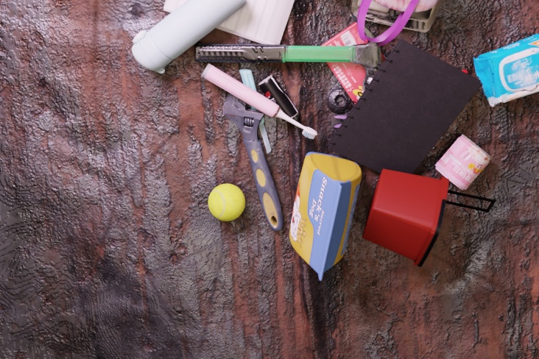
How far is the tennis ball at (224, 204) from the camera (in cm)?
119.3
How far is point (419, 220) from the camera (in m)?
1.08
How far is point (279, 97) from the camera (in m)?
1.16
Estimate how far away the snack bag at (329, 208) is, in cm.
112.1
